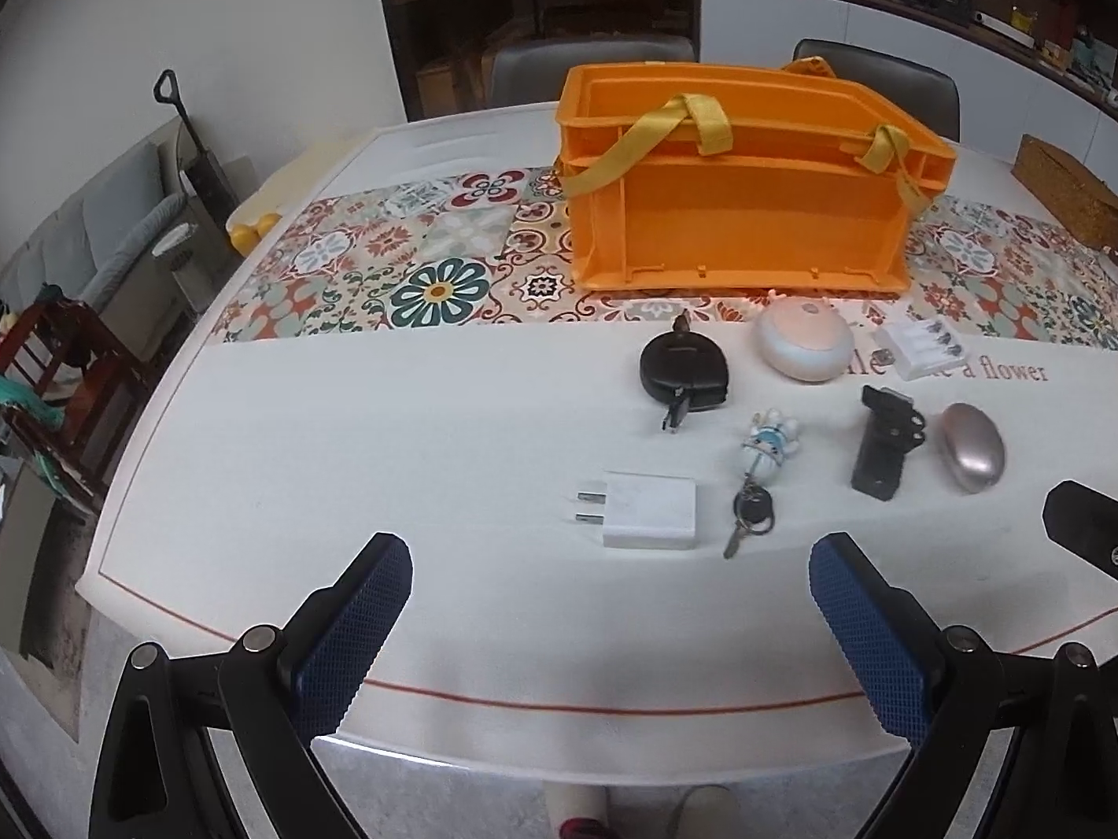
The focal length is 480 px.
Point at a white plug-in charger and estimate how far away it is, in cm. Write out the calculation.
Pixel: (644, 510)
Endpoints: (635, 547), (637, 474)
Span in the image = sqrt((637 - 635)^2 + (547 - 474)^2) = 73 px
Real span ≈ 3.8 cm
Distance = focal length * real span / span in the image = 480 * 3.8 / 73 = 25.0 cm
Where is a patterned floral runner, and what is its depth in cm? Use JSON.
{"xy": [469, 247], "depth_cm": 43.4}
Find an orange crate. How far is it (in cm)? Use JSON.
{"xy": [780, 212], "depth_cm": 32.1}
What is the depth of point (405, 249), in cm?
44.4
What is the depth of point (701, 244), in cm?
34.7
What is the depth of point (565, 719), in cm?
19.2
